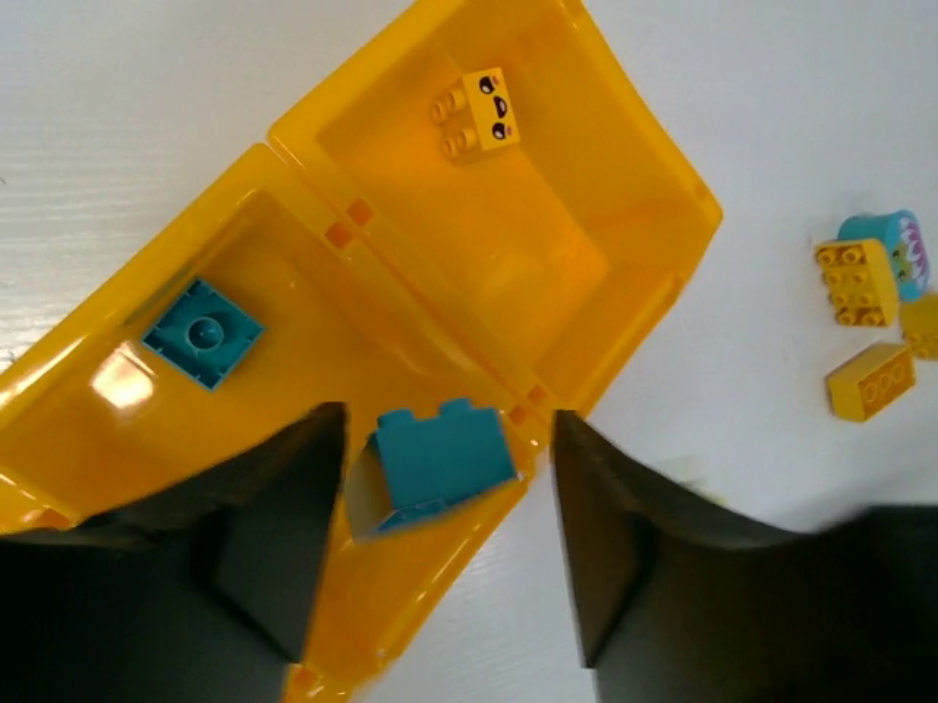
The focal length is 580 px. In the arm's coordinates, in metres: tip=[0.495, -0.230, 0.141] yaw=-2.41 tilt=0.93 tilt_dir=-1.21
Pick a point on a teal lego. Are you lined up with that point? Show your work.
Teal lego: at (202, 336)
Spot straight below the gripper: (445, 421)
Offset right in the image ≈ -0.056 m
Offset up in the image ≈ 0.022 m
Image right, in the arm's axes = (cos(yaw), sin(yaw)) = (cos(-2.41), sin(-2.41)) = (-0.744, -0.668)
Image up, in the arm's axes = (-sin(yaw), cos(yaw)) = (0.668, -0.744)
Move = offset right × image right + offset up × image up = -0.056 × (-0.744, -0.668) + 0.022 × (0.668, -0.744) = (0.056, 0.021) m
Goal = tip + move = (0.495, -0.230) + (0.056, 0.021) = (0.551, -0.209) m
Distance to move = √(0.056² + 0.021²) = 0.060 m
Lined up (within 0.02 m)? 0.060 ≥ 0.02, so no
